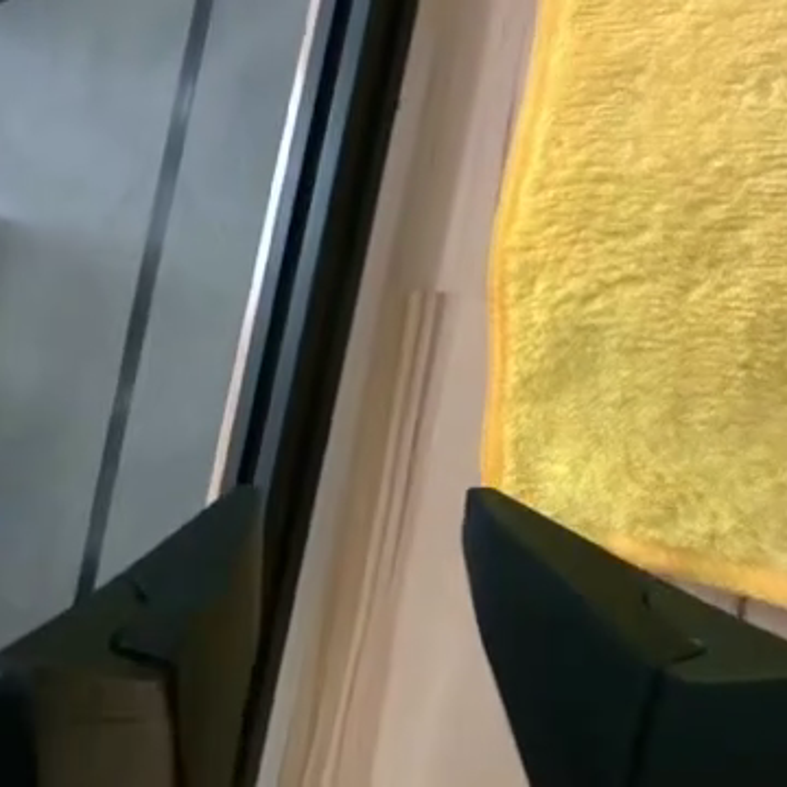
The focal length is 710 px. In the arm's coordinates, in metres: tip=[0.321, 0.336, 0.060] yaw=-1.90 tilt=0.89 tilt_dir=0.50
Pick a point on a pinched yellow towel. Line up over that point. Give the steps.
Pinched yellow towel: at (746, 418)
Where the gripper would land: (555, 529)
Offset right in the picture ≈ 0.039 m
Offset up in the picture ≈ 0.020 m
Picture right, in the arm's axes = (cos(yaw), sin(yaw)) = (cos(-1.90), sin(-1.90)) = (-0.323, -0.946)
Picture up, in the arm's axes = (-sin(yaw), cos(yaw)) = (0.946, -0.323)
Move = offset right × picture right + offset up × picture up = 0.039 × (-0.323, -0.946) + 0.020 × (0.946, -0.323) = (0.006, -0.043) m
Goal = tip + move = (0.321, 0.336) + (0.006, -0.043) = (0.327, 0.293) m
Distance to move = √(0.006² + (-0.043)²) = 0.043 m
Lined up to begin with (within 0.02 m)? 0.043 ≥ 0.02, so no
